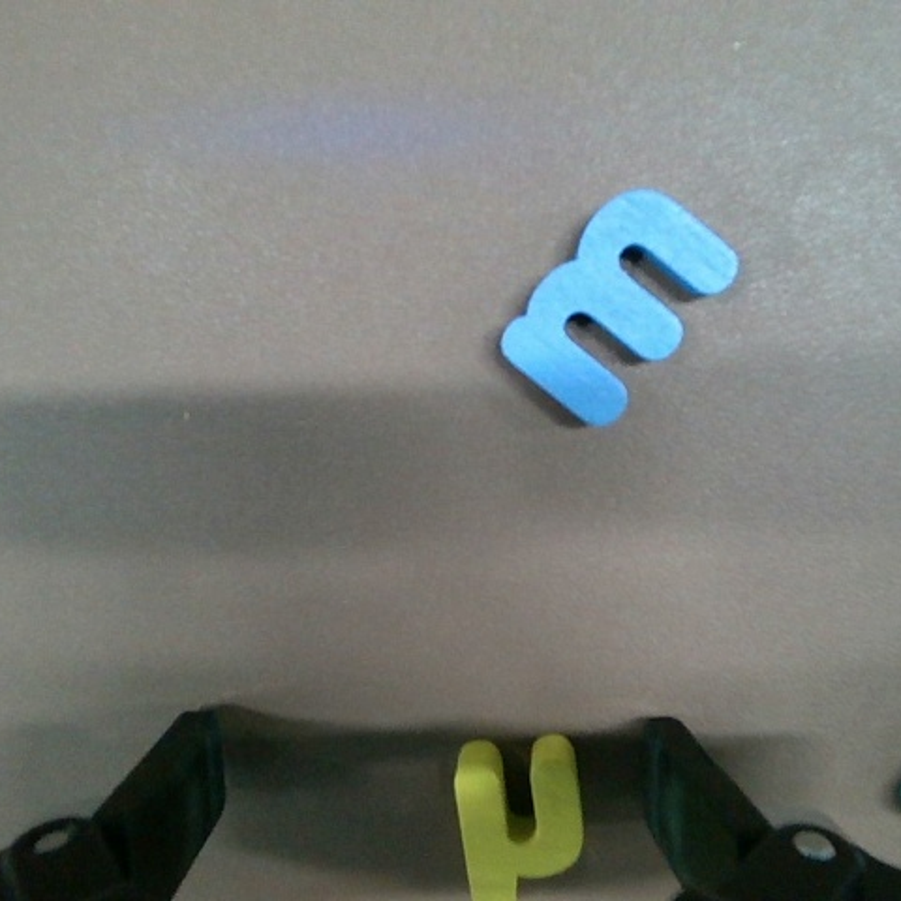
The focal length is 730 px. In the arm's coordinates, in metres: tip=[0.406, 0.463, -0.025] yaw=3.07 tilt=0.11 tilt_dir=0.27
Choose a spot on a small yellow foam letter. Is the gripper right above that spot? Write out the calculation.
Small yellow foam letter: pixel (507, 845)
Spot straight below the gripper: (436, 717)
Offset right in the image ≈ 0.018 m
Offset up in the image ≈ -0.010 m
Image right, in the arm's axes = (cos(yaw), sin(yaw)) = (cos(3.07), sin(3.07)) = (-0.997, 0.072)
Image up, in the arm's axes = (-sin(yaw), cos(yaw)) = (-0.072, -0.997)
Move = offset right × image right + offset up × image up = 0.018 × (-0.997, 0.072) + (-0.010) × (-0.072, -0.997) = (-0.017, 0.011) m
New position = tip + move = (0.406, 0.463) + (-0.017, 0.011) = (0.389, 0.474) m
Length of the move = √((-0.017)² + 0.011²) = 0.02025 m
Lined up (within 0.02 m)? 0.02025 ≥ 0.02, so no
